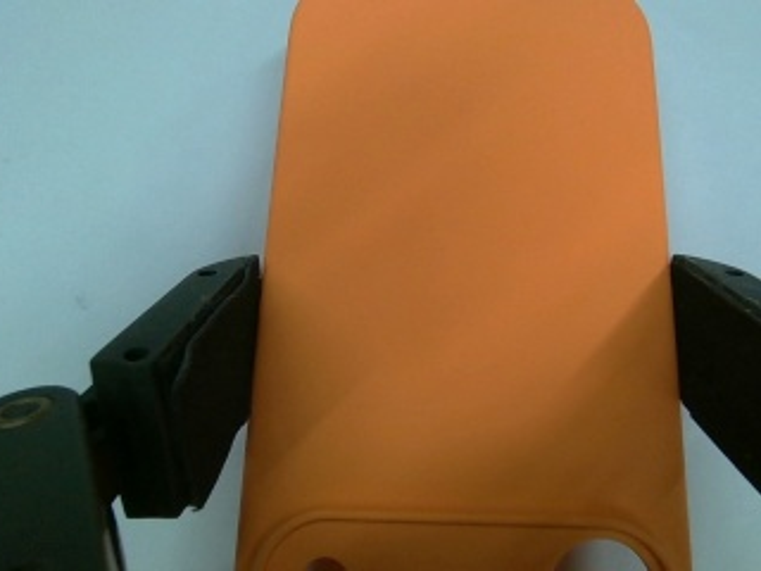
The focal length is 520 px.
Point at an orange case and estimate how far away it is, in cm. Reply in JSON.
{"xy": [467, 434], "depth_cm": 8.0}
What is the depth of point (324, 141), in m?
0.091
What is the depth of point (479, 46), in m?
0.096
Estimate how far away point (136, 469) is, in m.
0.066
